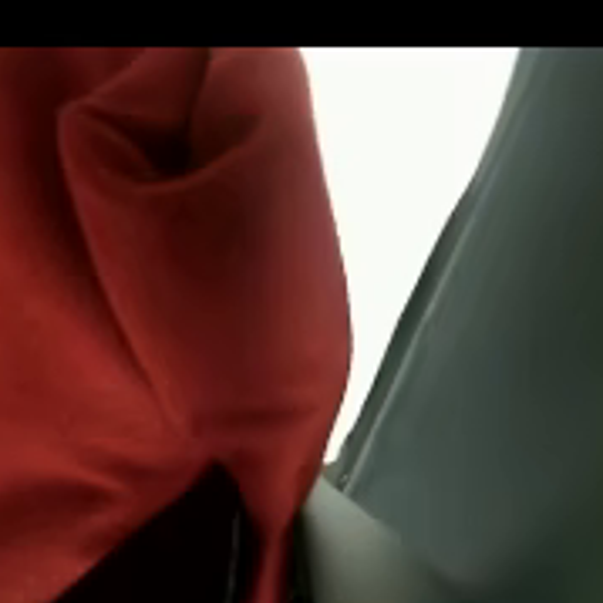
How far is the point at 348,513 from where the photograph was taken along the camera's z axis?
13.5 cm

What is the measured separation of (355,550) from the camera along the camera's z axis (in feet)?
0.375

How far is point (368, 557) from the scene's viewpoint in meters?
0.112

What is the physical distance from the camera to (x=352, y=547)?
0.382ft

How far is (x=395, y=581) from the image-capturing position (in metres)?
0.105

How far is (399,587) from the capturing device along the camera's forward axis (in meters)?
0.103

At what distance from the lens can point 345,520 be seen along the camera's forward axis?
13.0 centimetres
